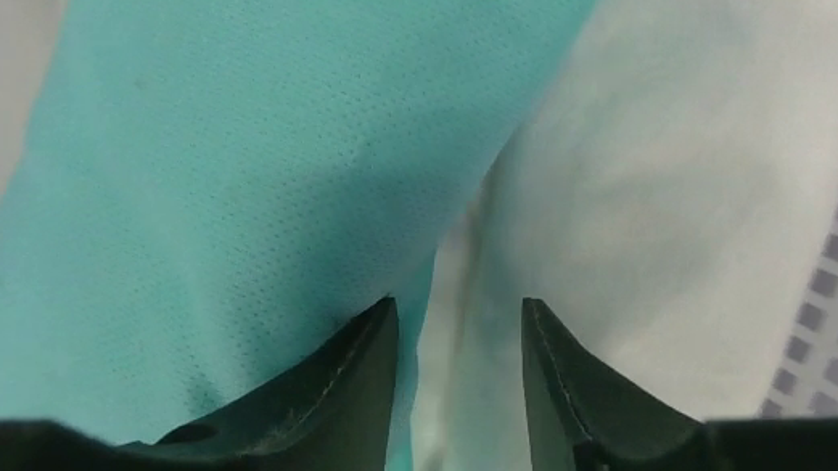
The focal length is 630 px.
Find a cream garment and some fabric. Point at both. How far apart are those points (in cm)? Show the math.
Cream garment: at (663, 201), depth ≈ 15.3 cm
Fabric: at (312, 34), depth ≈ 11.6 cm
Gap in the image plane ≈ 8.1 cm
Depth gap = 15.3 - 11.6 = 3.7 cm
Total distance = √(gap in the image plane² + depth gap²) = √(8.1² + 3.7²) = 8.9 cm
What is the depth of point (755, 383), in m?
0.152
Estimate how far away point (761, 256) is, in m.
0.146
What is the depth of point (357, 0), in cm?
11.5
